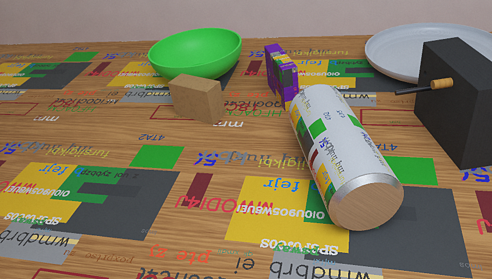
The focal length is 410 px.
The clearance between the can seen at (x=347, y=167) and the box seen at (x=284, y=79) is 4.1 centimeters.
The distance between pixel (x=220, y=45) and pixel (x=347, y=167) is 32.9 centimeters.
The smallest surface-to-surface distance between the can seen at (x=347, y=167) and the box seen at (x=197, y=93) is 8.4 centimeters.
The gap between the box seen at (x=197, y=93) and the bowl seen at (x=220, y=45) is 1.5 centimeters.
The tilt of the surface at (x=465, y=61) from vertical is 90 degrees.
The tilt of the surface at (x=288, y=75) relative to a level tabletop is 90 degrees.
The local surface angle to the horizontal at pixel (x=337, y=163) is 32 degrees.
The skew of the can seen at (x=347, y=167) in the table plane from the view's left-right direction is 82 degrees.
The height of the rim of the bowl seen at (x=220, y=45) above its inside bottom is 3.7 centimeters.
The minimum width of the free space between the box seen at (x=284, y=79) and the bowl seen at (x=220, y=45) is 4.0 centimeters.
